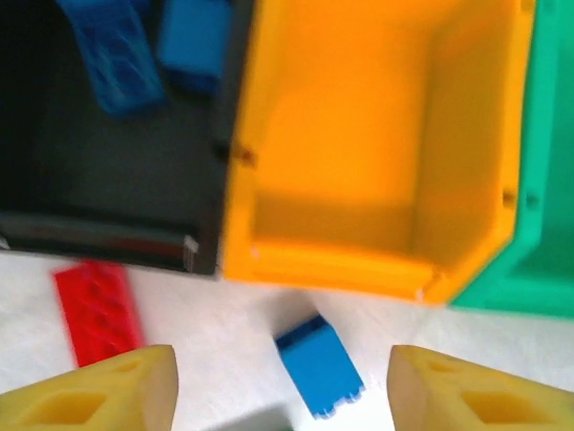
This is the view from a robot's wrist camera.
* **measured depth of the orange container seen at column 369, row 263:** 203 millimeters
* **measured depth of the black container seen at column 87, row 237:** 191 millimeters
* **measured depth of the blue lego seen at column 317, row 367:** 218 millimeters
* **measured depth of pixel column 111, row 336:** 207 millimeters
